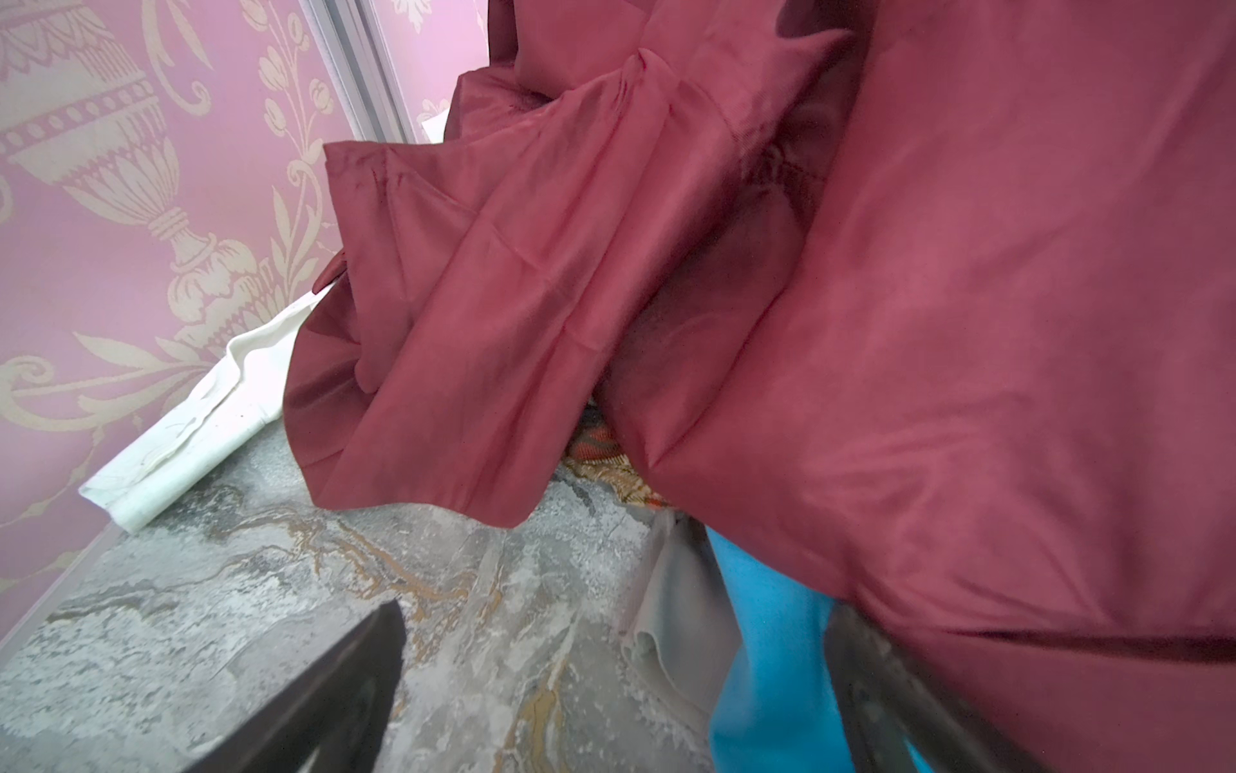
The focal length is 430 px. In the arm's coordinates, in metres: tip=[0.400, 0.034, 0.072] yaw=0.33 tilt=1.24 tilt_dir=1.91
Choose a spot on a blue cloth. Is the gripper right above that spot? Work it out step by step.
Blue cloth: at (774, 728)
Where the gripper would land: (613, 696)
Gap right in the picture ~ 0.039 m
Gap up in the picture ~ -0.013 m
Picture right, in the arm's axes = (cos(yaw), sin(yaw)) = (cos(0.33), sin(0.33)) = (0.946, 0.324)
Picture up, in the arm's axes = (-sin(yaw), cos(yaw)) = (-0.324, 0.946)
Move = gap right * picture right + gap up * picture up = 0.039 * (0.946, 0.324) + (-0.013) * (-0.324, 0.946) = (0.041, 0.000) m
Goal = tip + move = (0.400, 0.034) + (0.041, 0.000) = (0.441, 0.034) m
Length of the move = sqrt(0.041**2 + 0.000**2) = 0.041 m
Lined up (within 0.02 m)? 0.041 >= 0.02, so no
